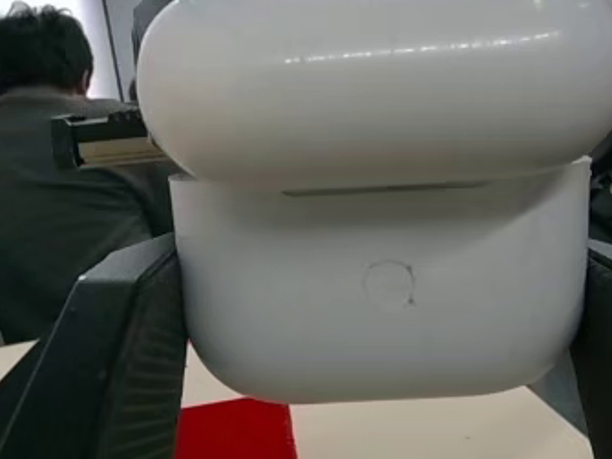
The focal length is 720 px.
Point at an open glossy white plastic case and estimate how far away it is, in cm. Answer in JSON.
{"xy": [380, 200], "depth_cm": 8.5}
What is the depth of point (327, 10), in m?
0.075
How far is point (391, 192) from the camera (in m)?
0.084
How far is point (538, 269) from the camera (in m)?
0.085
